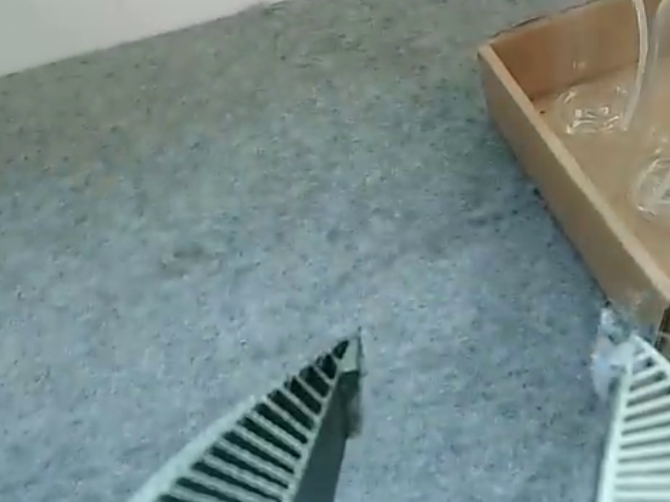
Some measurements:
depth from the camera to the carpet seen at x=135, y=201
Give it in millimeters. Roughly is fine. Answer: About 338 mm
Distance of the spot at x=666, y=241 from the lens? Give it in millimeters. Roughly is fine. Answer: About 246 mm
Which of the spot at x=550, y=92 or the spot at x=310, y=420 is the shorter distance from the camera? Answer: The spot at x=310, y=420
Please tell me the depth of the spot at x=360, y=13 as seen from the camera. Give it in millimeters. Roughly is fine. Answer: About 393 mm
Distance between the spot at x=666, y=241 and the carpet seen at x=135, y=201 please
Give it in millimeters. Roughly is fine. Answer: About 249 mm
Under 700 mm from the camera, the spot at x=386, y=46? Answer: Yes
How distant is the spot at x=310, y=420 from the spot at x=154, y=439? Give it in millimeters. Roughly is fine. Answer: About 163 mm
